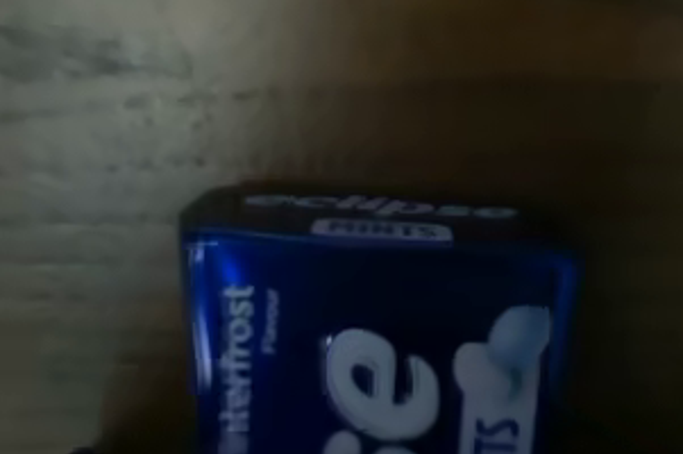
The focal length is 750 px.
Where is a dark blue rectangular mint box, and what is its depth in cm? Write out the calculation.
Pixel: (380, 414)
Opposite edges: (200, 408), (550, 408)
Span in pixels = 550 - 200 = 350 px
Physical span ≈ 3.2 cm
Distance = focal length · physical span / span in pixels = 750 · 3.2 / 350 = 6.9 cm
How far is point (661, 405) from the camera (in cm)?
9.2
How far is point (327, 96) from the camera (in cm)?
8.4
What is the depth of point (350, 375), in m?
0.066
